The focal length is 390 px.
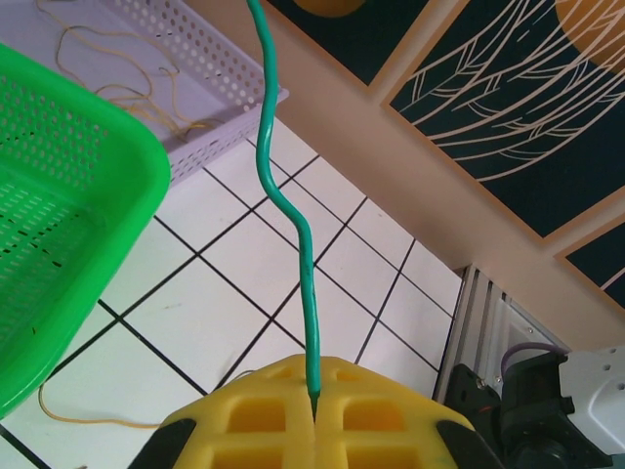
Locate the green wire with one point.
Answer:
(306, 246)

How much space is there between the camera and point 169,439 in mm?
59

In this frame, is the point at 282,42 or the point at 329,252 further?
the point at 282,42

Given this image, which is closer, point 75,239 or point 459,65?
point 75,239

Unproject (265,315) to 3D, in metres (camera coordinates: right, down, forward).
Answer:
(-0.046, 0.079, 0.391)

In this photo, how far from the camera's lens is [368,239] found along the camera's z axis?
0.550 metres

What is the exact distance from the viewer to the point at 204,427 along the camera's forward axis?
62mm

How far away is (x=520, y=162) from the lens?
1.775ft

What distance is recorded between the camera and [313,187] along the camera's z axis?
55.6cm

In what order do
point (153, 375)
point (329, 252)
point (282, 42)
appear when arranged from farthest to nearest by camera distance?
point (282, 42), point (329, 252), point (153, 375)

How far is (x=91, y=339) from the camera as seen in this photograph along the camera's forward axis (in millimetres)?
300

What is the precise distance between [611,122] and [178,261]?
53.5 cm

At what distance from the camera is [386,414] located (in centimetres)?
7.1

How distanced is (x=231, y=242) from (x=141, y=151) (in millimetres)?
145

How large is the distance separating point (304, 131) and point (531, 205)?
1.237 feet

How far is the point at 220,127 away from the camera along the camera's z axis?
400 millimetres

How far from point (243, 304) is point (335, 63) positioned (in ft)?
1.324

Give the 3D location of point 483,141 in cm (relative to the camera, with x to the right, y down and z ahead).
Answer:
(24.8, -13.7, 55.0)
